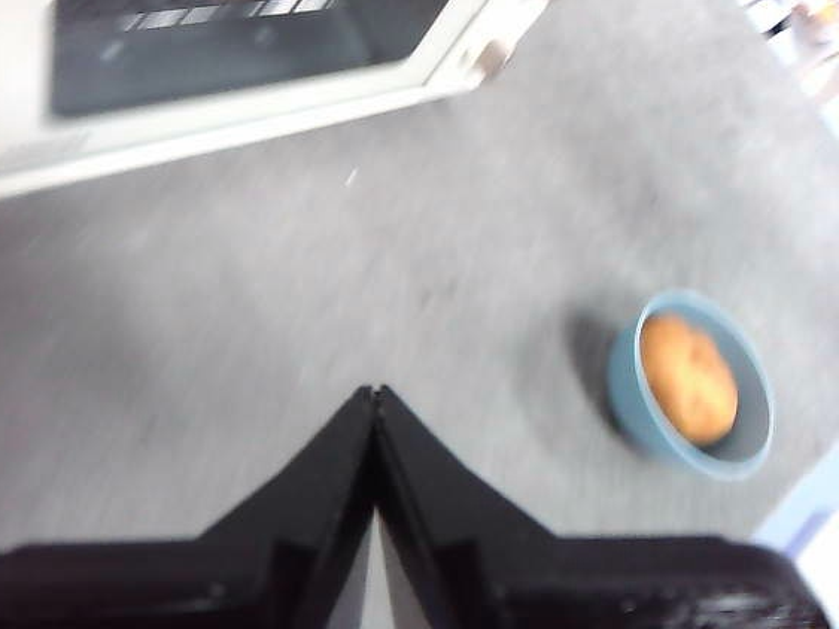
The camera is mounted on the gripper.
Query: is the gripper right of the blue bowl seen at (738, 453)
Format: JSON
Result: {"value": false}
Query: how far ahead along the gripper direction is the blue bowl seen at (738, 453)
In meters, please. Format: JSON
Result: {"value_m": 0.280}
